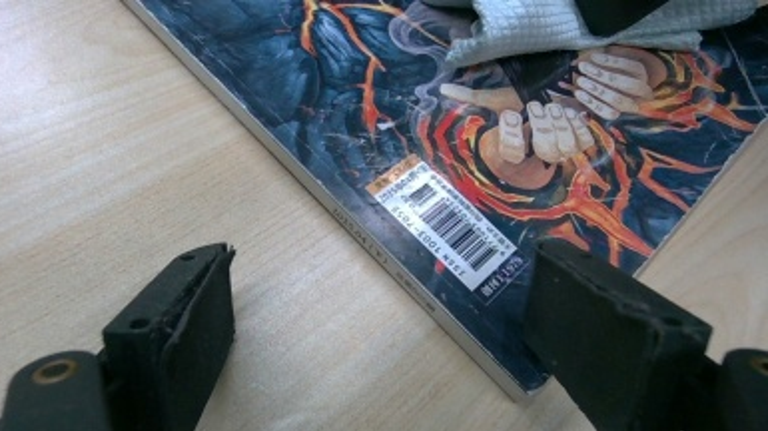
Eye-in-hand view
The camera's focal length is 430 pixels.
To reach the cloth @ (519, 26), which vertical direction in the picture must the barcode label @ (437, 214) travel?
up
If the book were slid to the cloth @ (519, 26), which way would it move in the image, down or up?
up
